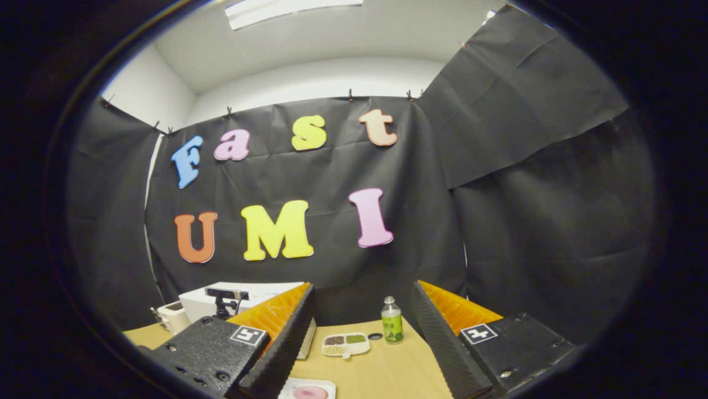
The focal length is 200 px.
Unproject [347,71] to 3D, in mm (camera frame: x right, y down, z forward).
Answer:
(-54, -1210, 1305)

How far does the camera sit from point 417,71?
132.6 cm

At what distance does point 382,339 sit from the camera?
1.741ft

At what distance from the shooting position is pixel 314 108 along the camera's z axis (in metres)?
1.099

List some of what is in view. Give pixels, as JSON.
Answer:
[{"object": "microwave oven", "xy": [249, 293]}, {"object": "white plate", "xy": [309, 394]}]

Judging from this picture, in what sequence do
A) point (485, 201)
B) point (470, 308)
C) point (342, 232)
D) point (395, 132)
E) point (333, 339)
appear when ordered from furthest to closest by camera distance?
point (395, 132)
point (342, 232)
point (485, 201)
point (333, 339)
point (470, 308)

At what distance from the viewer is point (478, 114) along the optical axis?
667mm

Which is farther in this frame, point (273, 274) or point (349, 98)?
point (349, 98)

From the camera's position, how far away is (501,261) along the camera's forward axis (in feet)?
1.956

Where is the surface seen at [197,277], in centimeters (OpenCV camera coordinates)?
(-83.1, 45.1, 71.1)

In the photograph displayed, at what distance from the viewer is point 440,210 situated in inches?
36.10

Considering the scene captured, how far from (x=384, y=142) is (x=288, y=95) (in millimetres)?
815

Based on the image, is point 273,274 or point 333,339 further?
point 273,274

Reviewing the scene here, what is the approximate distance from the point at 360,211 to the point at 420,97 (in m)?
0.948

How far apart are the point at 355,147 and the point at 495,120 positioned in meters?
0.714

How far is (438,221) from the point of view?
0.905 m

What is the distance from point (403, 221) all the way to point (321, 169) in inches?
20.07

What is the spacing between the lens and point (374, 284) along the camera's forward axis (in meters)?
0.835
